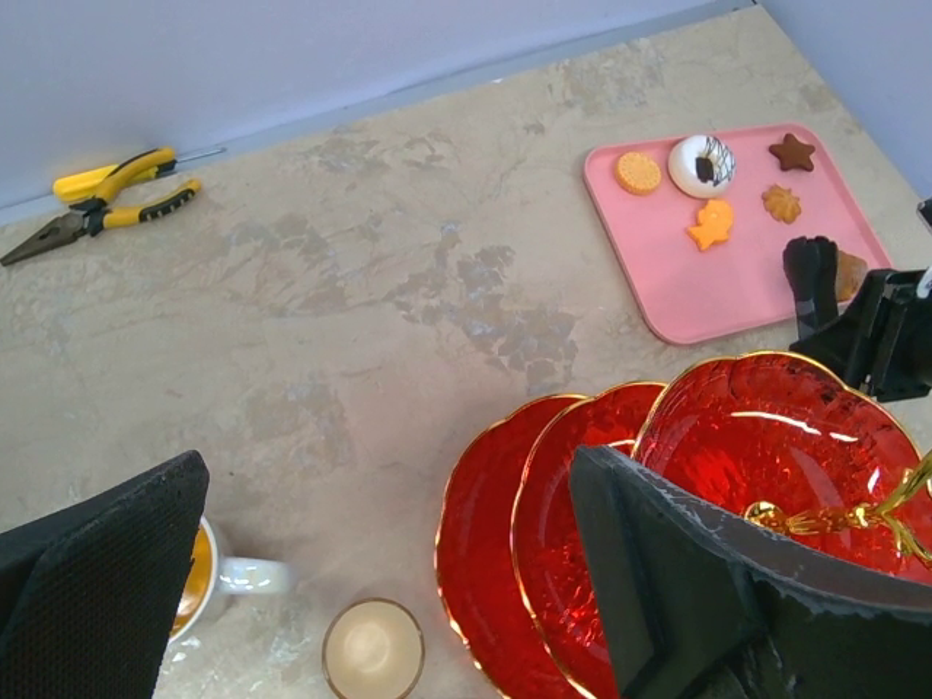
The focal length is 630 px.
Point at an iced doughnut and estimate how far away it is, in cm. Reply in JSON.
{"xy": [702, 160], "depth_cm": 62.9}
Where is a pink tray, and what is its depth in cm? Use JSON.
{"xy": [715, 291], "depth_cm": 60.9}
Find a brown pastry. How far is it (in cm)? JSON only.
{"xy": [792, 152], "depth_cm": 68.8}
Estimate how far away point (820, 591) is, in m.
0.067
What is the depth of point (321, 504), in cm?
47.0
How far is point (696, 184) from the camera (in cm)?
62.4
